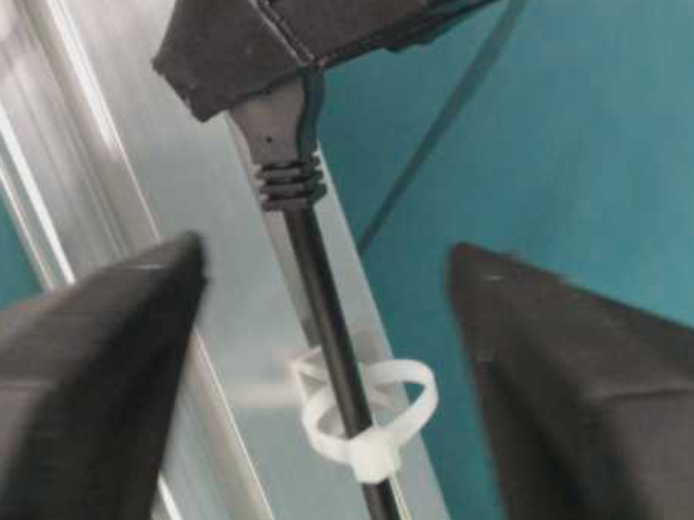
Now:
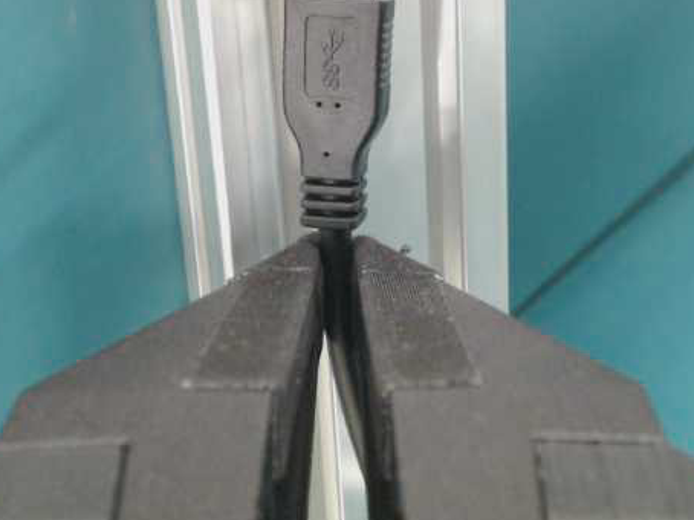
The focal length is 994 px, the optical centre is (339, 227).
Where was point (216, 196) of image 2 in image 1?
[21, 179]
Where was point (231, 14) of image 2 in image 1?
out of view
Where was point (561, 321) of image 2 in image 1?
[416, 227]
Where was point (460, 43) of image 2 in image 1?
out of view
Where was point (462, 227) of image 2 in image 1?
hidden
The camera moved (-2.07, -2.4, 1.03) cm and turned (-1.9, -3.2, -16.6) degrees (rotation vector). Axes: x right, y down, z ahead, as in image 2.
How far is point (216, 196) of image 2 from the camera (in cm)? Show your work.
Match in image 1: (21, 179)
Lens distortion: small
Corrected for the turn = (21, 179) rotated by (1.9, 3.2, 16.6) degrees = (111, 67)
Disparity in y = 67 - 196 = -129 px
Pixels from centre = 67 - 227 = -160 px
Depth = (focal length * move down - pixels from centre * move ahead) / disparity = (994 * (-2.4) - (-160) * 1.03) / (-129) = (-2385.6 - (-164.8)) / (-129) = -2220.8 / (-129) = 17.2 cm
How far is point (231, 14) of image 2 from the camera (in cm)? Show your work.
Match in image 1: out of view, so can't triangulate
Depth ~ 16.4 cm
